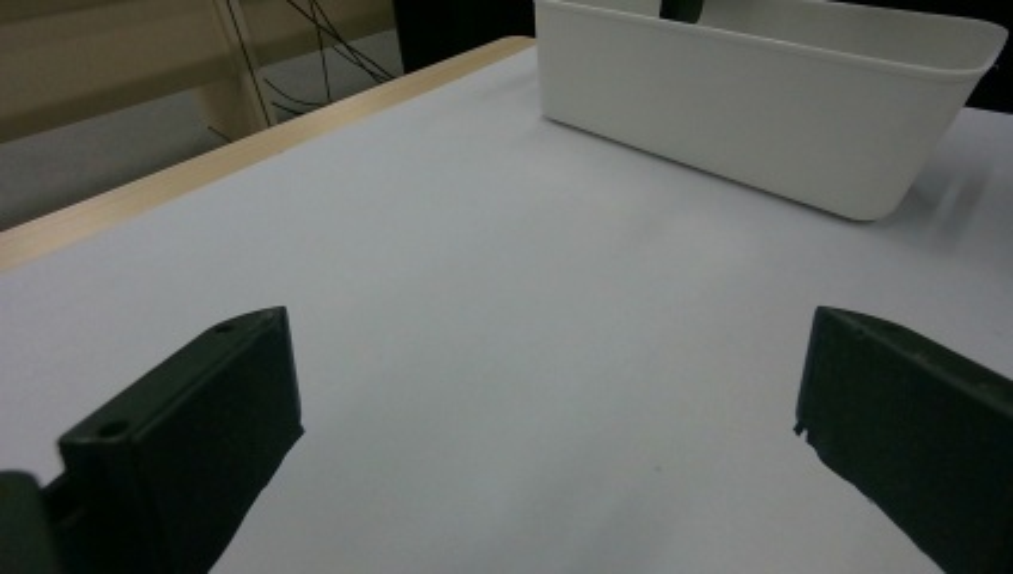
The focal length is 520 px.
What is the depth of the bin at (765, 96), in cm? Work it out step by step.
Actual span ≈ 26.1 cm
Edge pixels: (540, 82), (952, 120)
Span in pixels = sqrt((952 - 540)^2 + (120 - 82)^2) = 414 px
Distance from the camera = focal length * actual span / span in pixels = 520 * 26.1 / 414 = 32.8 cm
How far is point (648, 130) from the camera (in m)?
0.375
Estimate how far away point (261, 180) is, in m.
0.377
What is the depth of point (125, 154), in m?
1.836
